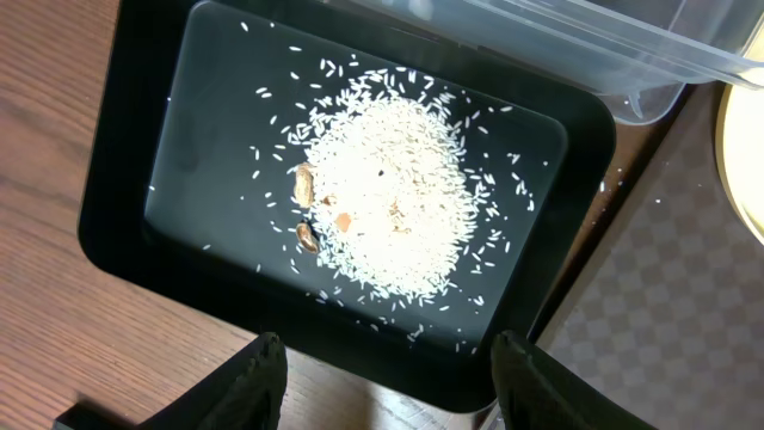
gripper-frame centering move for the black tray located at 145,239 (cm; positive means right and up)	[-17.0, -6.3]
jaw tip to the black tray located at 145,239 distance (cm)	24.6
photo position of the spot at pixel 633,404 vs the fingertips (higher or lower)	lower
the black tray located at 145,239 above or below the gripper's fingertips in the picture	above
